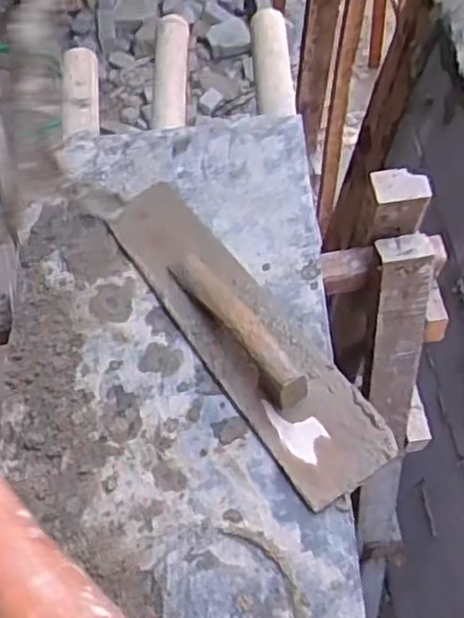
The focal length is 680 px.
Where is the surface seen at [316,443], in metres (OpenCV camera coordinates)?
(0.091, 0.149, 0.744)

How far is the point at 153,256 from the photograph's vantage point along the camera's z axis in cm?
87.6

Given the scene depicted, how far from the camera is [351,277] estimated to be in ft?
3.129

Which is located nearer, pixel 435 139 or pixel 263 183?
pixel 263 183

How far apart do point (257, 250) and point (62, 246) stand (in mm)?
266

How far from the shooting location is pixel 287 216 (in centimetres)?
92.5

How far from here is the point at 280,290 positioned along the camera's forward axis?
860mm

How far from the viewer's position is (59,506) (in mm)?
734

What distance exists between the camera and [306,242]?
89.6 cm

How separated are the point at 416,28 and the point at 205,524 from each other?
125.2cm

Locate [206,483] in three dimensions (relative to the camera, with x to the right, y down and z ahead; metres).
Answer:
(-0.029, 0.193, 0.735)

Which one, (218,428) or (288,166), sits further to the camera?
(288,166)

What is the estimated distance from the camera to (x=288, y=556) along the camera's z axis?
685mm

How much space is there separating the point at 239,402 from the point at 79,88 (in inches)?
23.86

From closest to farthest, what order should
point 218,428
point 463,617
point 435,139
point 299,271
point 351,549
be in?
point 351,549, point 218,428, point 299,271, point 463,617, point 435,139

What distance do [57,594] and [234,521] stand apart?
1.209ft

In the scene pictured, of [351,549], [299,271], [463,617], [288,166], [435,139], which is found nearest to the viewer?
[351,549]

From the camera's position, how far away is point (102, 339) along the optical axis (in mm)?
846

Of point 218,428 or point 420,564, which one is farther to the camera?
point 420,564

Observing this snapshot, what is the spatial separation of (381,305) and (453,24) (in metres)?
0.765

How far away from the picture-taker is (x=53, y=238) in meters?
0.933

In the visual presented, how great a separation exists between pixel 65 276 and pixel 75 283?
17 mm

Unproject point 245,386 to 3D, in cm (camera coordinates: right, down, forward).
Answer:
(1.4, 9.0, 77.9)
